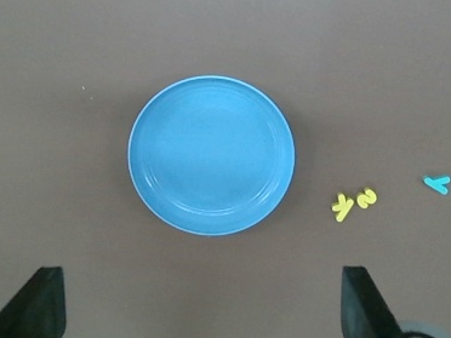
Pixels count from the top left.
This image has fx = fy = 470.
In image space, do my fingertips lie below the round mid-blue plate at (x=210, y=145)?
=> yes
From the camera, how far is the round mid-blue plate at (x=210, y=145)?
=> approximately 575 mm
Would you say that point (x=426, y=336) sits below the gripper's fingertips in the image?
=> yes
